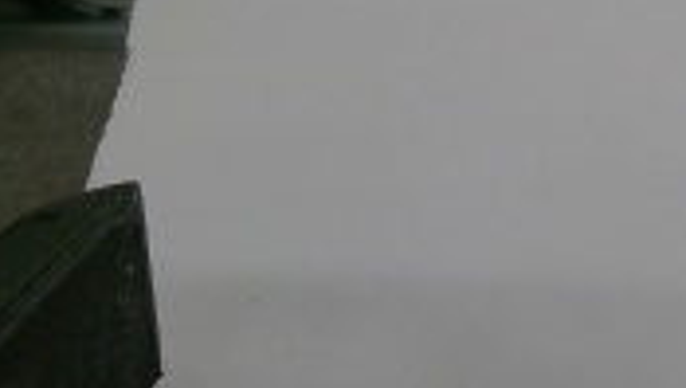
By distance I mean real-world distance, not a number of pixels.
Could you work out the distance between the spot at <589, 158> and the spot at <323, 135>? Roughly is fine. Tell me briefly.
About 7 centimeters apart.
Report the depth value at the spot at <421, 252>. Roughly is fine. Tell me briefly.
I'd say 20 centimeters.
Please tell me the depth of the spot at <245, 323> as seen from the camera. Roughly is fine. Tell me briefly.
Close to 19 centimeters.
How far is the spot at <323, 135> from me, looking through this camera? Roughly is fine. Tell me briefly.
Around 23 centimeters.
